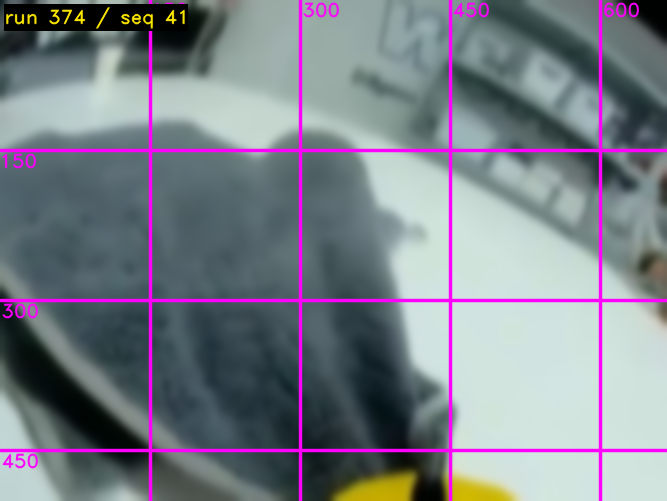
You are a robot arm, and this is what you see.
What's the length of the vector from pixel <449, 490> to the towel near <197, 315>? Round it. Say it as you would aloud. Thirteen centimetres.
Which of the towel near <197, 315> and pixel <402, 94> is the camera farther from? Pixel <402, 94>.
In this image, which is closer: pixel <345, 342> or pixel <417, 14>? Pixel <345, 342>.
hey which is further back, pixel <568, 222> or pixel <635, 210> Pixel <568, 222>.
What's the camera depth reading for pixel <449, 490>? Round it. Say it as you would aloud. Eight centimetres.
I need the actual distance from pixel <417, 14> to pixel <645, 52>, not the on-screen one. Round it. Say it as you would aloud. One hundred eighty centimetres.
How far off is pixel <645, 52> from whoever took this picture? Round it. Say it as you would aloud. One hundred sixty-five centimetres.
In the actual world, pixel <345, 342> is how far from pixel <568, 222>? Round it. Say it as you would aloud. Two hundred forty-five centimetres.
